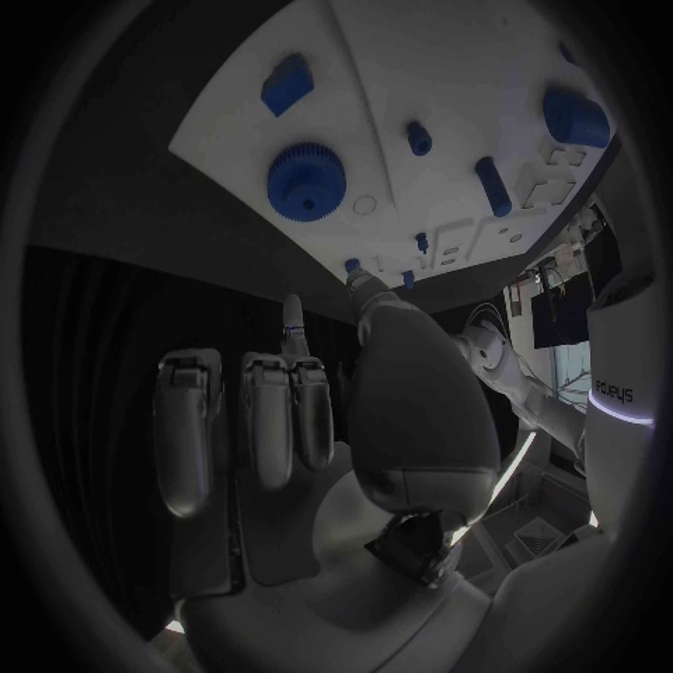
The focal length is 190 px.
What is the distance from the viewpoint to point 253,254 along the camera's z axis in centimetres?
21.4

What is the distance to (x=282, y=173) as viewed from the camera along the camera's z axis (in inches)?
4.19

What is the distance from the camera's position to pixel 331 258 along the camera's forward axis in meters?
0.25

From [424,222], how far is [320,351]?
62.5 cm

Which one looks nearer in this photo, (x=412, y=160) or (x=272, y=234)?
(x=412, y=160)

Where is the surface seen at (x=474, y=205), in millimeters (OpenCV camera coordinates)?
(163, -120, 160)

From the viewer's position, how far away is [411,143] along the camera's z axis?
0.08m

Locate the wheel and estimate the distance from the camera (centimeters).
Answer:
(306, 181), 11.0 centimeters

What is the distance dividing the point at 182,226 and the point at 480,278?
586mm

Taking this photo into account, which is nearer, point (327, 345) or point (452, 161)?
point (452, 161)

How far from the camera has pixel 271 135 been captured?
8.9cm

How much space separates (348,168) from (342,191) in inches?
0.63

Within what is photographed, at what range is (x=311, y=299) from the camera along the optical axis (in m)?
0.39

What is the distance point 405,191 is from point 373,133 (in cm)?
5.0

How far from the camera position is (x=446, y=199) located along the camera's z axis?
13.9cm

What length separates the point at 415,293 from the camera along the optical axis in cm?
45.5

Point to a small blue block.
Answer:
(286,84)

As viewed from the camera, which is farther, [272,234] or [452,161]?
[272,234]

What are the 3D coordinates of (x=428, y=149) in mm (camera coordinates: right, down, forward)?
(56, -88, 81)
